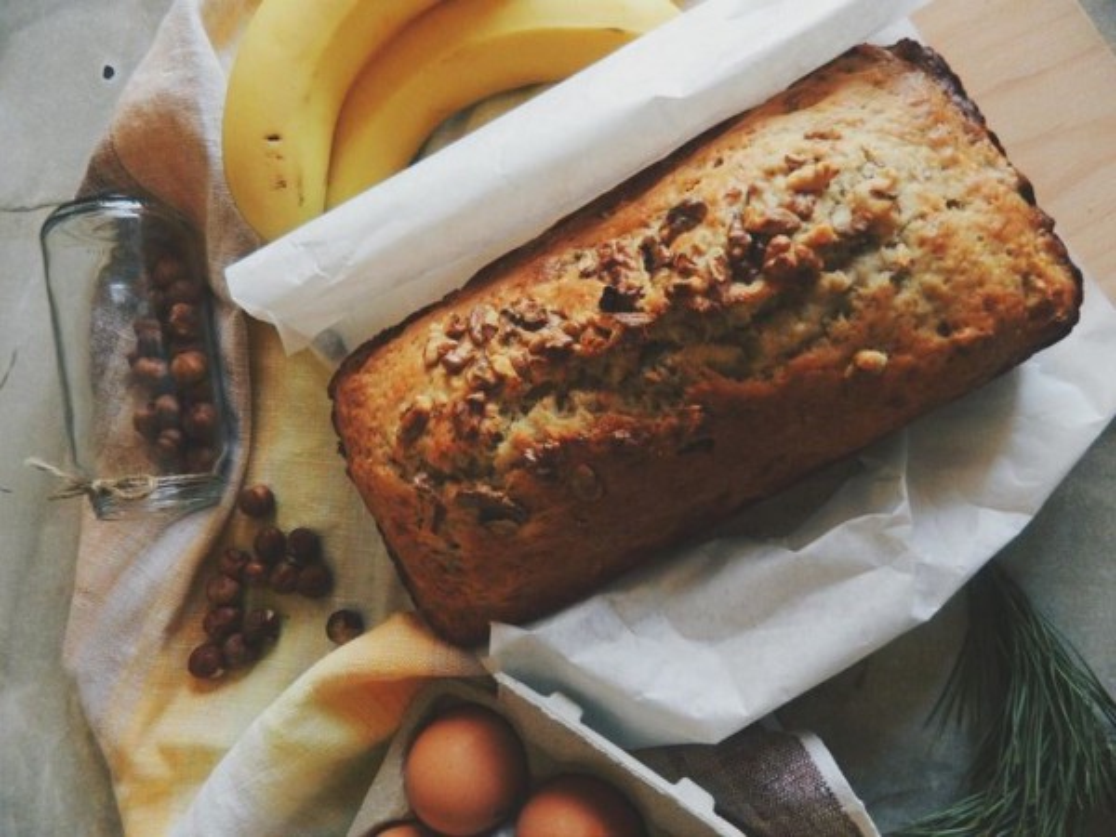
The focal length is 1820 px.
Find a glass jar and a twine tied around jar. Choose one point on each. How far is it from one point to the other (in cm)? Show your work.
Glass jar: pixel (136, 359), depth ≈ 65.2 cm
Twine tied around jar: pixel (132, 490), depth ≈ 63.8 cm
Offset across the image ≈ 4.6 cm
Depth offset = 65.2 - 63.8 = 1.4 cm
Distance = √(offset across the image² + depth offset²) = √(4.6² + 1.4²) = 4.8 cm
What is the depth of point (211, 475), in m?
0.651
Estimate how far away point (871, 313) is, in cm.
56.1
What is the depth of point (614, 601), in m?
0.605
